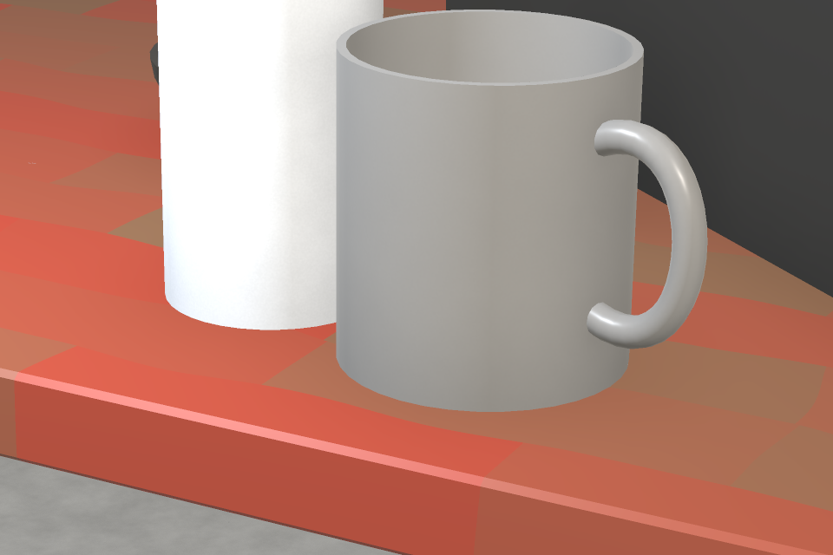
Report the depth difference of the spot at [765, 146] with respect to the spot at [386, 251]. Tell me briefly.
Something like 124mm.
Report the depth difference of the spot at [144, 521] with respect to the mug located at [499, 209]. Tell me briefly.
Something like 2066mm.
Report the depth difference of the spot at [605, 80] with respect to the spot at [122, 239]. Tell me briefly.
Something like -162mm.
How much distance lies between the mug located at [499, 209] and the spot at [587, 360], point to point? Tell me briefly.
~59mm
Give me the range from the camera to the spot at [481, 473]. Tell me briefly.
About 619mm from the camera.
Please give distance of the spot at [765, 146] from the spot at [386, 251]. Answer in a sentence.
They're about 184mm apart.
